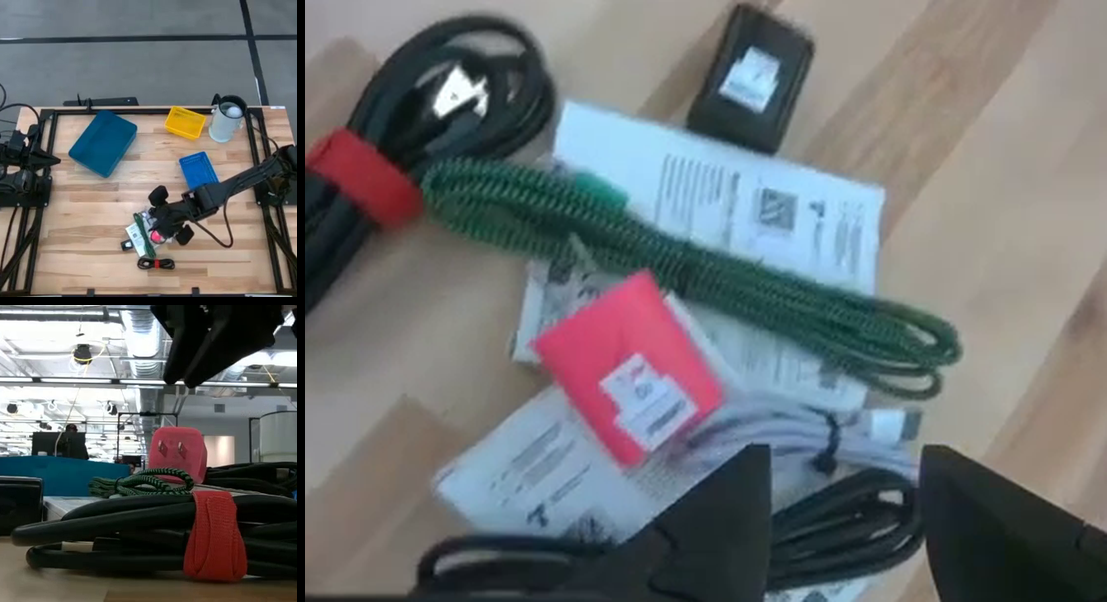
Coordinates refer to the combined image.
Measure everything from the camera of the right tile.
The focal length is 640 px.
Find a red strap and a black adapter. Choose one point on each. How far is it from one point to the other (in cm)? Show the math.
Red strap: pixel (335, 180), depth ~ 16.7 cm
Black adapter: pixel (750, 77), depth ~ 20.4 cm
Difference in the image plane ~ 11.6 cm
Depth difference = 20.4 - 16.7 = 3.7 cm
Total distance = sqrt(difference in the image plane**2 + depth difference**2) = sqrt(11.6**2 + 3.7**2) = 12.2 cm
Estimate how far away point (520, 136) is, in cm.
20.2
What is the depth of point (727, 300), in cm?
20.1
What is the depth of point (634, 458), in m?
0.154
